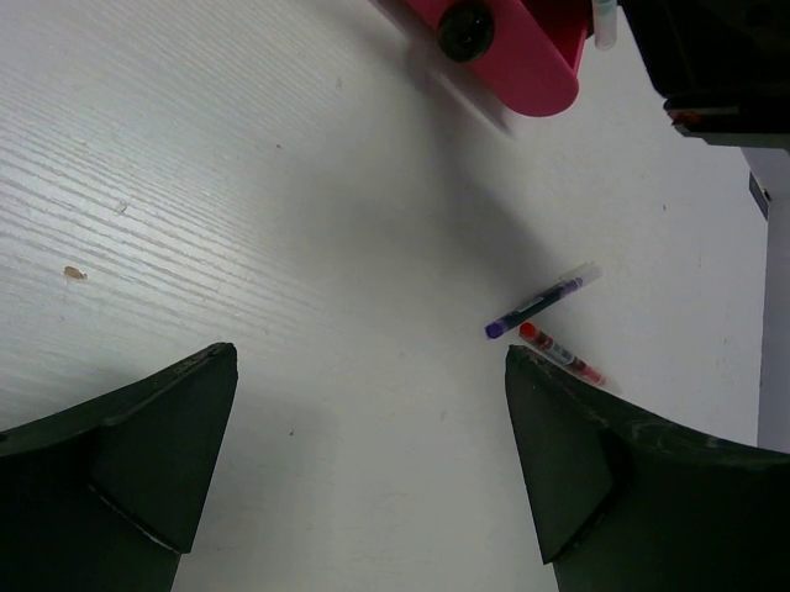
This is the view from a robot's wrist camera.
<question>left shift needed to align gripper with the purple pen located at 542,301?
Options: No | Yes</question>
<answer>No</answer>
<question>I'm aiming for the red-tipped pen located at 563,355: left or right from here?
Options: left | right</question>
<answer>right</answer>
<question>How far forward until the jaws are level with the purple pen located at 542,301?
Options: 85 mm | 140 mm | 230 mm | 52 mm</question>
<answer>140 mm</answer>
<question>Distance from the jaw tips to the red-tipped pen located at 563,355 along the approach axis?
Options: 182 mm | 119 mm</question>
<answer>119 mm</answer>
